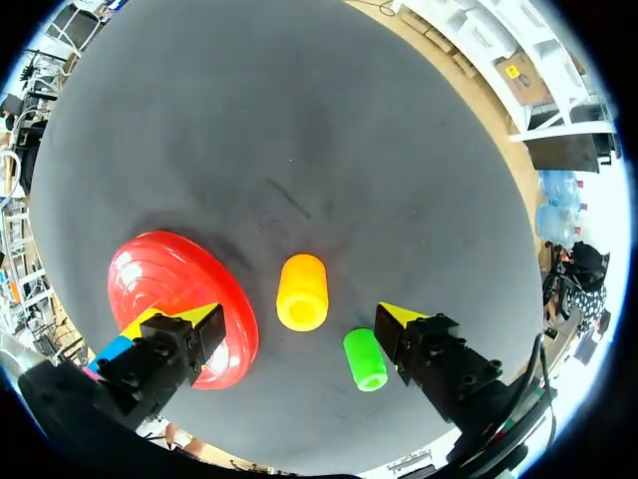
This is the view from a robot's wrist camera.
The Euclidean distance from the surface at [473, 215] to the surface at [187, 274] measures 23.6 centimetres.
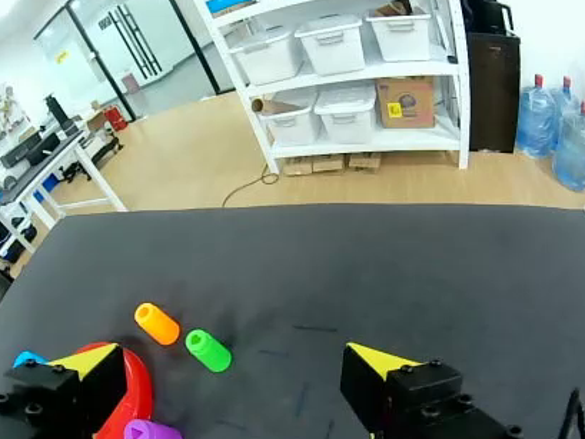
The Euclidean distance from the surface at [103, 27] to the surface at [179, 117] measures 184.1 centimetres.
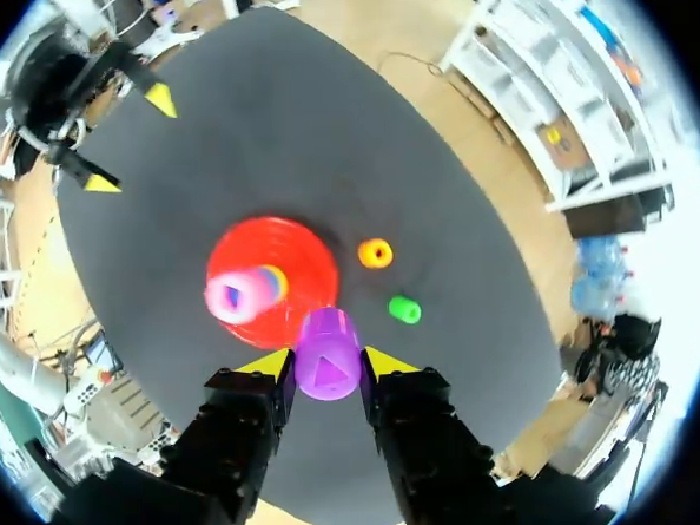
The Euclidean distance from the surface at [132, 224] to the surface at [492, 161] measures 153.8 centimetres.
